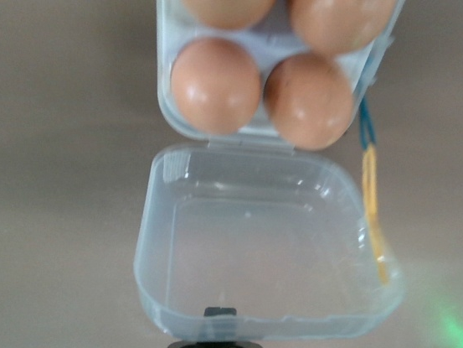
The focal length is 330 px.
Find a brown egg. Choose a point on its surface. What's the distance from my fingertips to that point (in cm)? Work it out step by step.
Where the fingertips would meet: pixel (220, 327), depth: about 16.4 cm
Brown egg: pixel (216, 85), depth: about 13.7 cm
Ahead = object depth - fingertip depth = 13.7 - 16.4 = -2.7 cm
Right of the fingertips: about 0.0 cm
Down from the fingertips: about -11.3 cm
Total distance = sqrt(ahead^2 + right^2 + down^2) = sqrt((-2.7)^2 + 0.0^2 + (-11.3)^2) = 11.6 cm
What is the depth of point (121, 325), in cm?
36.9
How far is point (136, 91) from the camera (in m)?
0.186
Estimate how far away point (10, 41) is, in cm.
16.2
